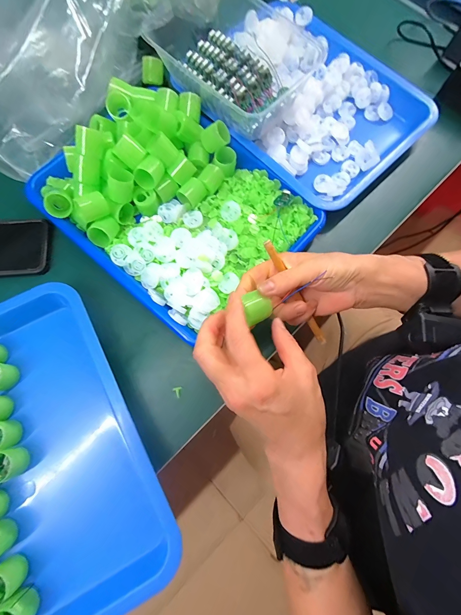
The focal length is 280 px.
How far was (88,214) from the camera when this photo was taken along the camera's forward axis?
0.336 metres

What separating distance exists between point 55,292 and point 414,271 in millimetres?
390

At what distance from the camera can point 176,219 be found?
376mm

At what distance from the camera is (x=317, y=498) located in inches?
8.87

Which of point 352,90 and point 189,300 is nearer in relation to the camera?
point 189,300

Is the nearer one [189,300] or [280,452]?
[280,452]

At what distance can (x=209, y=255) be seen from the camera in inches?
13.73

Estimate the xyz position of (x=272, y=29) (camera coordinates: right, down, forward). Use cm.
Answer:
(6.4, -42.5, 43.1)

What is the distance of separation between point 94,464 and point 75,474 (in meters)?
0.024

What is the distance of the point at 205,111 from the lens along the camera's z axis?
401mm

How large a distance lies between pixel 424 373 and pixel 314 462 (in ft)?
0.432

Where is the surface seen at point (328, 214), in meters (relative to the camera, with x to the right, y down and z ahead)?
(0.128, -0.121, 0.368)

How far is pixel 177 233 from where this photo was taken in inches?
14.28

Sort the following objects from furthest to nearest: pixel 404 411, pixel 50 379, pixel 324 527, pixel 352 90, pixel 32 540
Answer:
pixel 352 90 → pixel 50 379 → pixel 32 540 → pixel 404 411 → pixel 324 527

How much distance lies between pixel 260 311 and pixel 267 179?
0.726ft

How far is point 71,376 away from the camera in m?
0.378

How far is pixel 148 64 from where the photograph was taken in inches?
16.27

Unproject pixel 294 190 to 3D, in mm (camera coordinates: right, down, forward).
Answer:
(85, -155, 375)

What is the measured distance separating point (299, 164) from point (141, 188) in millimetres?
220

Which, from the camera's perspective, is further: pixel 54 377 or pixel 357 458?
pixel 54 377

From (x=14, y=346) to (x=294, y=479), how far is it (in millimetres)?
343

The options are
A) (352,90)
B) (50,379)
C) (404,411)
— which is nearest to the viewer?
(404,411)

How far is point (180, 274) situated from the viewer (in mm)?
347
